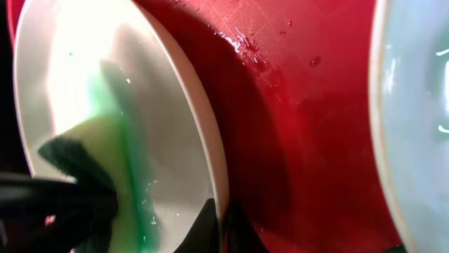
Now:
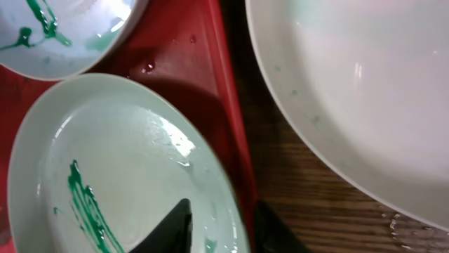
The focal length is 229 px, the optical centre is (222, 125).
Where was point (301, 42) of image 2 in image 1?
out of view
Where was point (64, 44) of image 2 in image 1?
out of view
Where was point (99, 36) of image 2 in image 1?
out of view
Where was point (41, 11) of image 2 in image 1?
out of view
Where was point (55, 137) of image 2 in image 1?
out of view
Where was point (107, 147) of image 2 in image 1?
out of view
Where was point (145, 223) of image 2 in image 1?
out of view
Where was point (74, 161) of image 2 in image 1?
out of view
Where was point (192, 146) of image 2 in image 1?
out of view
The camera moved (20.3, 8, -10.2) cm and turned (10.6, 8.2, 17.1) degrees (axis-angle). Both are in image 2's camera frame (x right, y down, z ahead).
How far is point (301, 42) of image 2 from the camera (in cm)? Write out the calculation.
Match in image 1: out of view, so can't triangulate
Depth ≈ 10.3 cm
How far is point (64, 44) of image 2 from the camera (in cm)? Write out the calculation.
Match in image 1: out of view, so can't triangulate
Depth ≈ 14.9 cm
